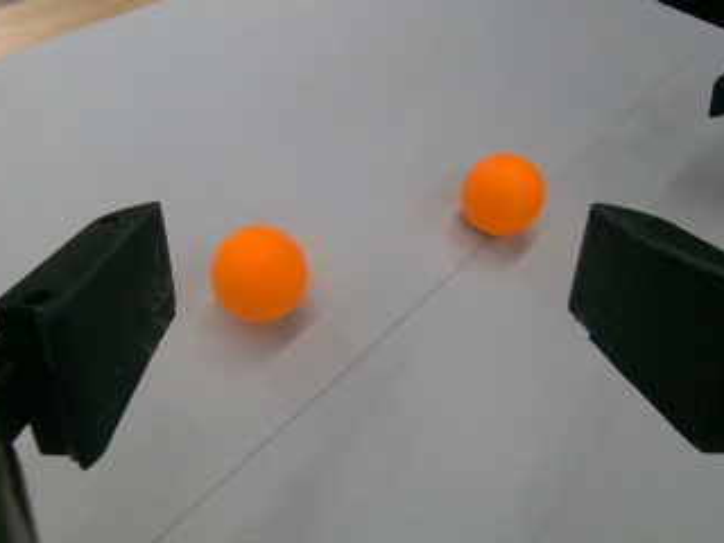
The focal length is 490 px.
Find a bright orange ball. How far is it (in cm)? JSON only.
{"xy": [259, 268], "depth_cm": 18.9}
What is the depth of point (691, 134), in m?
0.324
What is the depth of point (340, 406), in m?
0.197
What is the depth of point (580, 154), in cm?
30.2
